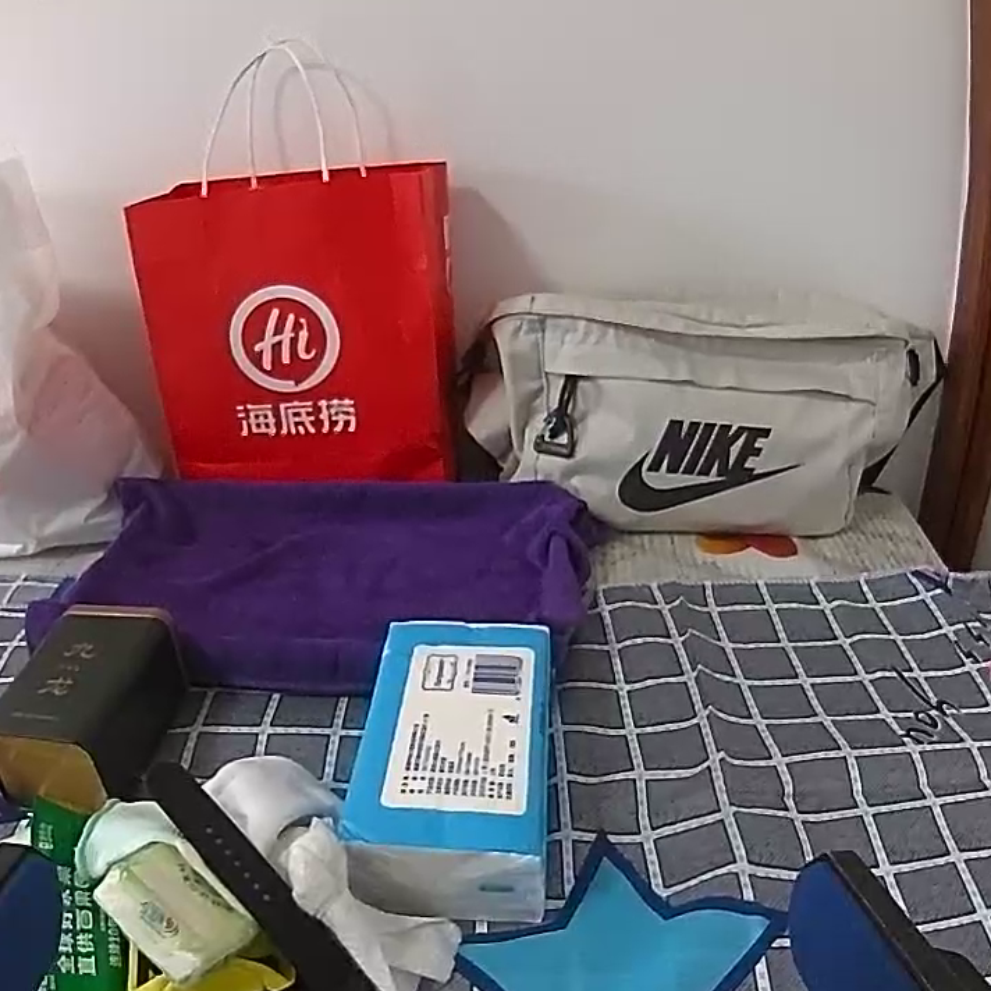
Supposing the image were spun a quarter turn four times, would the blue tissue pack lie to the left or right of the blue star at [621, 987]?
Left

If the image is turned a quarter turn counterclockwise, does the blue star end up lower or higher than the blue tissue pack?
Higher

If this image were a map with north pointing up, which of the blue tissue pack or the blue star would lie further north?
The blue tissue pack

